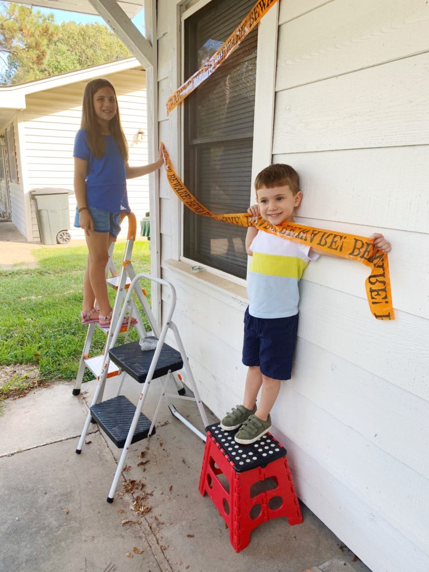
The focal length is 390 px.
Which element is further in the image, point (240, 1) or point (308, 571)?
point (240, 1)

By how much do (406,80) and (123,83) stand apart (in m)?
8.55

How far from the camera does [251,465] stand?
1719 mm

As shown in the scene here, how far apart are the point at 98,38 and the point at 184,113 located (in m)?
36.9

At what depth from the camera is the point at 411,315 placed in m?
1.30

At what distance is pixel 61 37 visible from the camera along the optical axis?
1176 inches

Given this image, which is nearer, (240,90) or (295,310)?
(295,310)

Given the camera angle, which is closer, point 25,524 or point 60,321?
point 25,524

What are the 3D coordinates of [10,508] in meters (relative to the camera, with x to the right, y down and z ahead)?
(-1.00, 1.09, 1.91)

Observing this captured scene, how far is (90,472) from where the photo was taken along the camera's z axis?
214cm

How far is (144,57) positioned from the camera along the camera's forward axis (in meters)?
2.80

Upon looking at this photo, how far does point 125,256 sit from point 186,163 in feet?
2.58

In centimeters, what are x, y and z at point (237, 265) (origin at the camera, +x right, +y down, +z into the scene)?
(14, -12, 237)

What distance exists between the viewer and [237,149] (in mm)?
2248

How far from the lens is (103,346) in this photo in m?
3.59

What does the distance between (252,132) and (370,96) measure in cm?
81

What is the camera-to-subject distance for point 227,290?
222 cm

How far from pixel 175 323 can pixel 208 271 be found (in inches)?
25.5

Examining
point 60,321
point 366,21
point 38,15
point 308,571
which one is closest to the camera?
point 366,21

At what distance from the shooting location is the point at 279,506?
1.95 meters

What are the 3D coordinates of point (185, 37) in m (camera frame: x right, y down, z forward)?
(-0.19, -1.61, 2.53)

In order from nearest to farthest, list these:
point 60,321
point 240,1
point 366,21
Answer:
1. point 366,21
2. point 240,1
3. point 60,321

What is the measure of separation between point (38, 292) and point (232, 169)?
12.5 ft
